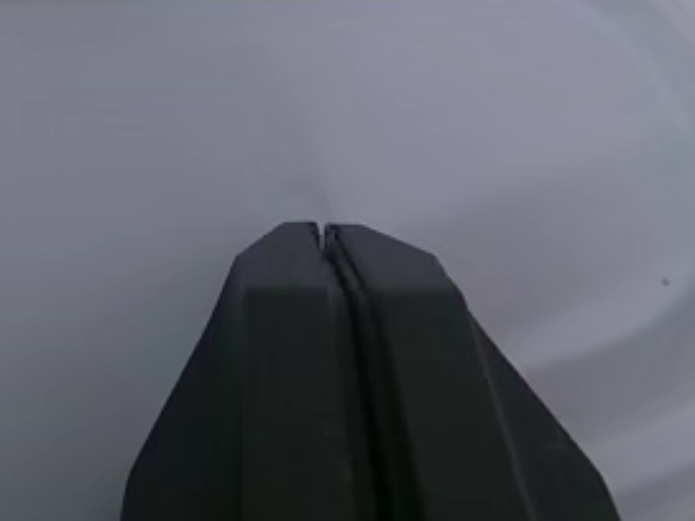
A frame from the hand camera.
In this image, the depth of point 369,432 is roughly 7 cm.
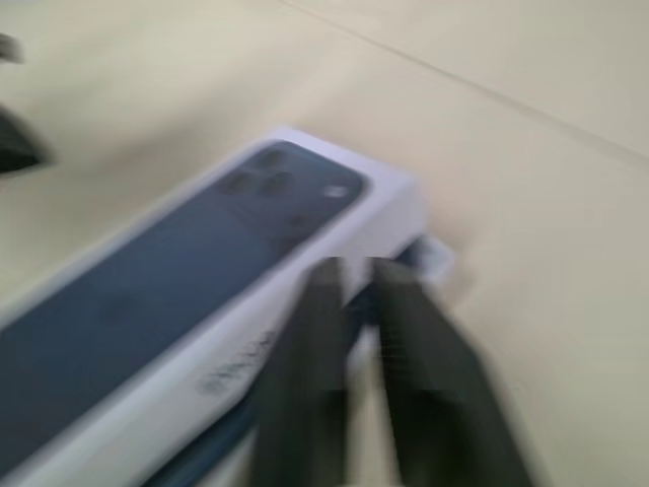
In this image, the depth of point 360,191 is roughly 14 cm.
